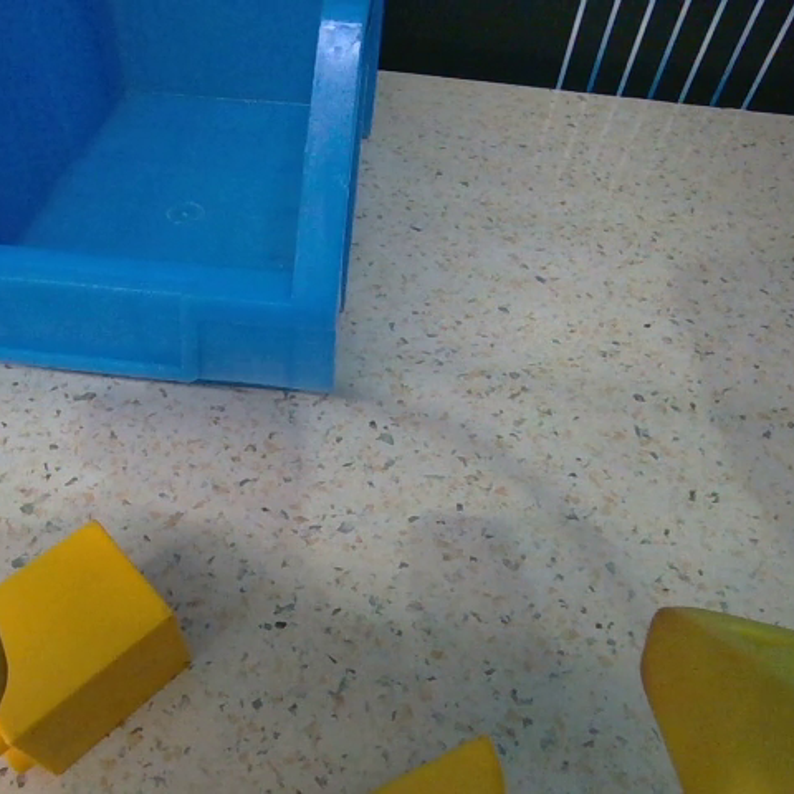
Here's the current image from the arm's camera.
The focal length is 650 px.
Still short of the yellow brick near (95, 644) after the jaws advance 2 inches straight ahead? True or false? false
Tell me how much farther the gripper must advance to line up with the blue tray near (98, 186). A rough figure will do. 9 inches
Which way and how far, horizontally and vertically, to line the fingers up with the yellow brick near (95, 644)? A rough figure will do. left by 2 inches, down by 1 inch
